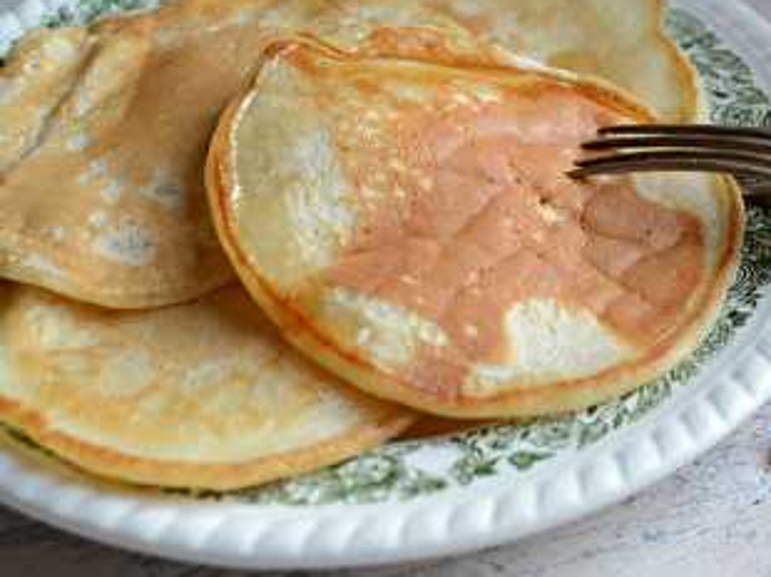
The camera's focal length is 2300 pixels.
Report the depth value at the fork tine near (727, 143).
=> Approx. 0.520 meters.
At what distance from the camera does point (1, 262) appear?
=> Approx. 0.488 meters.
Depth reading at the pancake near (461, 230)?
=> Approx. 0.498 meters.
How far away does point (359, 93) sit from the point where this was shot?
=> Approx. 0.514 meters.
